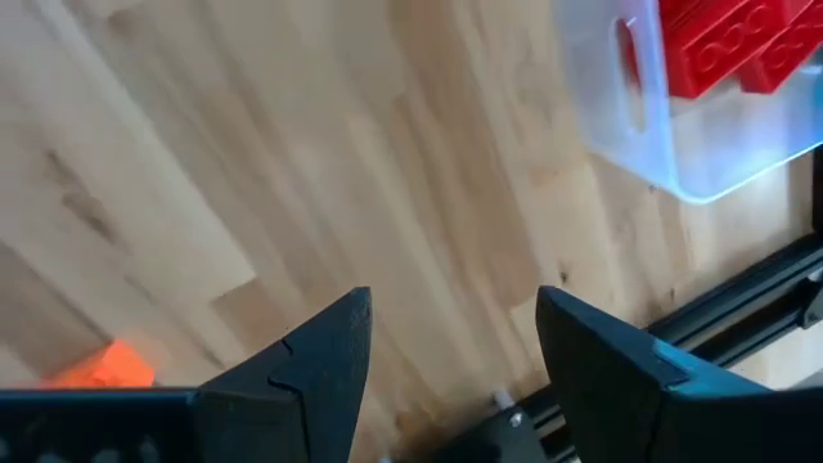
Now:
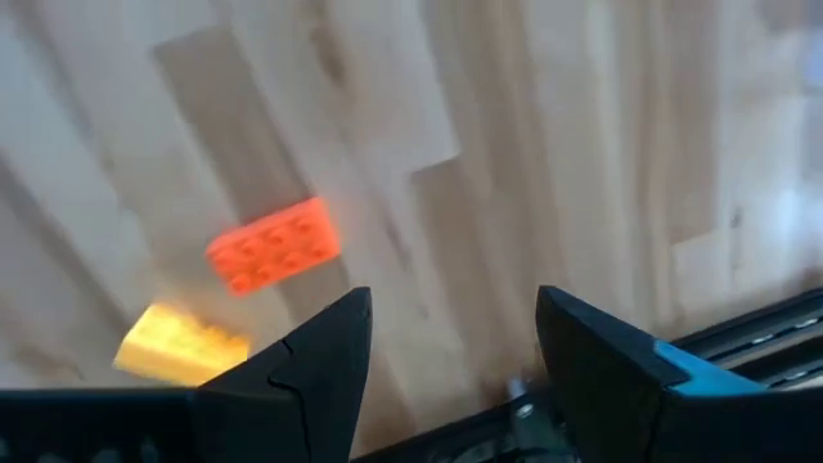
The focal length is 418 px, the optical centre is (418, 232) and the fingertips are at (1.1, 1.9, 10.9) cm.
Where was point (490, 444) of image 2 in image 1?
out of view
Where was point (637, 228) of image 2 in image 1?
[465, 301]
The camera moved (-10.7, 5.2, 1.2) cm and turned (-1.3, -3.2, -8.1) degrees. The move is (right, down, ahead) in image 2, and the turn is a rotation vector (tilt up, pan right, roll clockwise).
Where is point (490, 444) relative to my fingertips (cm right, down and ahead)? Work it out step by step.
Same point in image 1: out of view, so can't triangulate
Depth by eye: about 32.0 cm
Right of the camera: about 5.5 cm
Down from the camera: about 16.4 cm
Offset = (right, down, depth) - fingertips = (5.5, 16.4, 32.0) - (1.1, 1.9, 10.9) = (4.4, 14.5, 21.1) cm
Between the fingers? no
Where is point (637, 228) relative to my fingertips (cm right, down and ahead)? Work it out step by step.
Same point in image 1: (465, 301)
Lens distortion: small
Corrected for the turn = (465, 301) rotated by (1.3, 3.2, 8.1) degrees = (479, 299)
Parallax in x = 479 - 637 = -158 px
Pixels from centre = 479 - 418 = 61 px
Depth = (focal length * move right - pixels from centre * move ahead) / parallax = (418 * (-10.7) - 61 * 1.2) / (-158) = (-4472.6 - 73.2) / (-158) = -4545.8 / (-158) = 28.8 cm
Right of the camera = (x - centre x) * depth / focal length = (637 - 418) * 28.8 / 418 = 15.1 cm
Down from the camera = (y - centre y) * depth / focal length = (228 - 232) * 28.8 / 418 = -0.3 cm
Offset = (right, down, depth) - fingertips = (15.1, -0.3, 28.8) - (1.1, 1.9, 10.9) = (14.0, -2.2, 17.9) cm
Between the fingers? no
